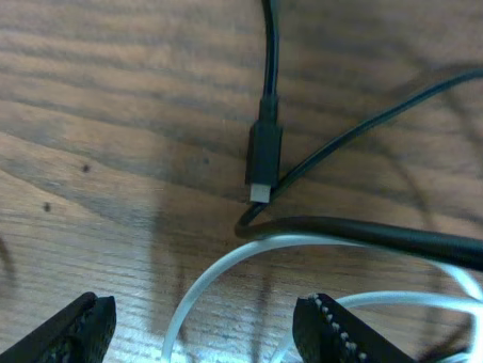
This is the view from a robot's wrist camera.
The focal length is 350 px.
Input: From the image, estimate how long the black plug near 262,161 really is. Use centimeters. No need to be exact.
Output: 4 cm
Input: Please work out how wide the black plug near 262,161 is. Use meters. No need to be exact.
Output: 0.01 m
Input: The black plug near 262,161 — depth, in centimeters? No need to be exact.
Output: 12 cm
